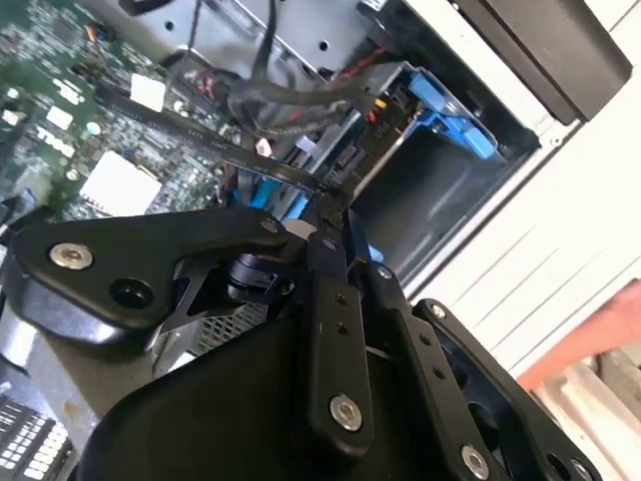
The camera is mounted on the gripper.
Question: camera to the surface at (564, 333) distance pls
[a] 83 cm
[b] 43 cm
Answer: [b]

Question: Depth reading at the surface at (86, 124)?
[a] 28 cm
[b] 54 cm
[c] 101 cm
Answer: [a]

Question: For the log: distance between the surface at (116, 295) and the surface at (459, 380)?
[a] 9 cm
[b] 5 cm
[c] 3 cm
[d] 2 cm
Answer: [a]

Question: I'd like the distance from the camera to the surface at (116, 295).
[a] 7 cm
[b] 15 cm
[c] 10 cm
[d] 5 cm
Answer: [a]

